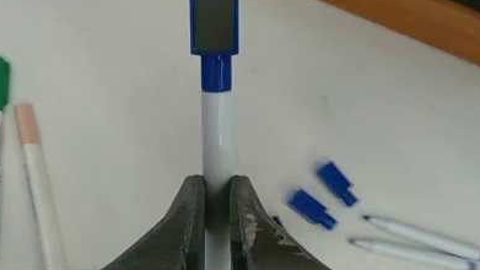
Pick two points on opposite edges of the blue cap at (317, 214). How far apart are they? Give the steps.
True size ≈ 3.4 cm
Edge pixels: (292, 194), (333, 226)
Size in pixels = sqrt((333 - 292)^2 + (226 - 194)^2) = 52 px
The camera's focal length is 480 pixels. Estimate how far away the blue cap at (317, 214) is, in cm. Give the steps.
Depth = focal length * true size / size in pixels = 480 * 3.4 / 52 = 31.4 cm
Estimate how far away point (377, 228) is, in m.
0.329
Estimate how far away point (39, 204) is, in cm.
30.8
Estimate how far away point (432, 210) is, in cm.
33.6
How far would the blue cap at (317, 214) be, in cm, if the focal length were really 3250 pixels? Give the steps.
Depth = focal length * true size / size in pixels = 3250 * 3.4 / 52 = 212.5 cm
